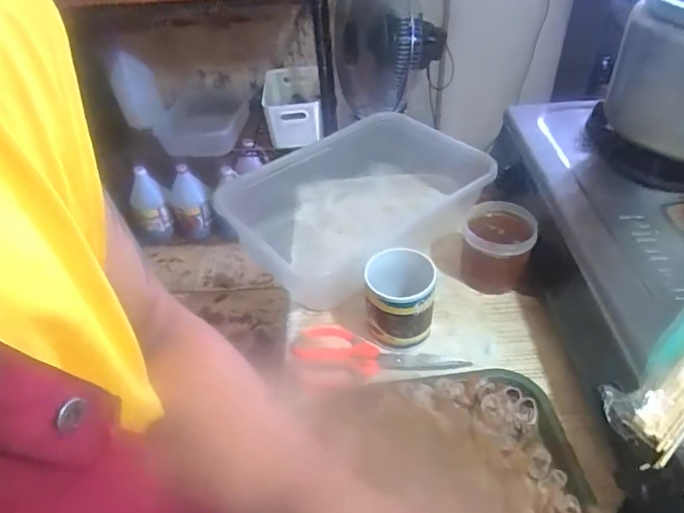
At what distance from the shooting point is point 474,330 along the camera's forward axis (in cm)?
59.6

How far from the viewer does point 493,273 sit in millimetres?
704

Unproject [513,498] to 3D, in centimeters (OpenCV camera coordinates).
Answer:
(15.2, 21.4, 43.0)

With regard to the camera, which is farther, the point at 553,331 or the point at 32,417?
the point at 553,331

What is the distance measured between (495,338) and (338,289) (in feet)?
0.734

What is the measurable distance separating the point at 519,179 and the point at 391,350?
302 millimetres

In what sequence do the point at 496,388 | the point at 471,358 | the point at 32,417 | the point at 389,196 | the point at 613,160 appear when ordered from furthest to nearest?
the point at 389,196
the point at 613,160
the point at 471,358
the point at 496,388
the point at 32,417

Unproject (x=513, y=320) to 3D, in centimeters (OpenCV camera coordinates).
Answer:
(21.5, 8.0, 60.7)

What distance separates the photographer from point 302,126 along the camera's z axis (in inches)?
64.09

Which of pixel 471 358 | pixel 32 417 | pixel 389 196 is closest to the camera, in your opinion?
pixel 32 417

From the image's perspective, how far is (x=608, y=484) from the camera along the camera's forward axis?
0.444m

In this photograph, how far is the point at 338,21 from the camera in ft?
5.186

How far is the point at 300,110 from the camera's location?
157.7 cm

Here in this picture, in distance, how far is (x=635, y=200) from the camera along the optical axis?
22.57 inches

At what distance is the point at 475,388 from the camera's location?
508 millimetres

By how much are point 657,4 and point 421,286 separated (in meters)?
0.406

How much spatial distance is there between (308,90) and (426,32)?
481mm

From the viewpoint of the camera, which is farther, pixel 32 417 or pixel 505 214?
pixel 505 214

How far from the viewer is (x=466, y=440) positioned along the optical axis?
47.6 cm

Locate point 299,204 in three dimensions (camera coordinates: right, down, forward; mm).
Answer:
(-69, -84, 799)

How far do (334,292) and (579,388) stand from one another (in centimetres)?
32.8

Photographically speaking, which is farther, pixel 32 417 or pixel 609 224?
pixel 609 224

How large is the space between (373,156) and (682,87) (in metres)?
0.456
